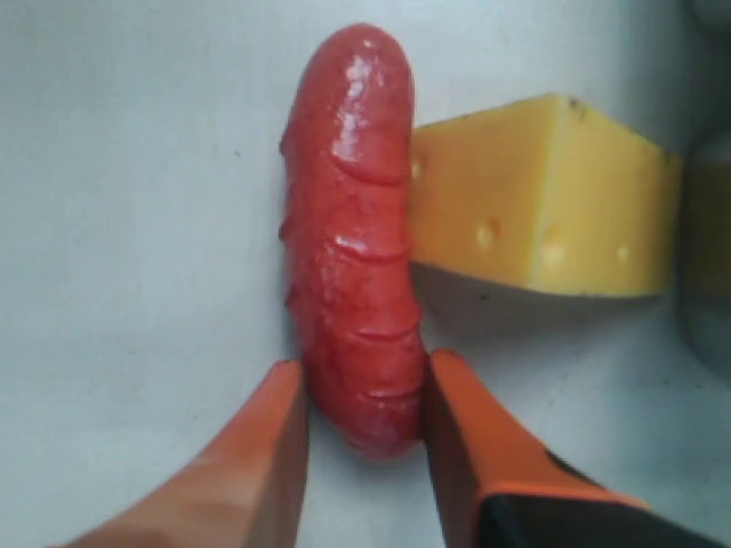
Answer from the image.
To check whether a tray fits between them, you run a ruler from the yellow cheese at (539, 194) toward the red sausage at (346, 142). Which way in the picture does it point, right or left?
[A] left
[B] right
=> [A]
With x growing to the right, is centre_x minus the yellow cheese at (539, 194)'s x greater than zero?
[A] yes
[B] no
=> [B]
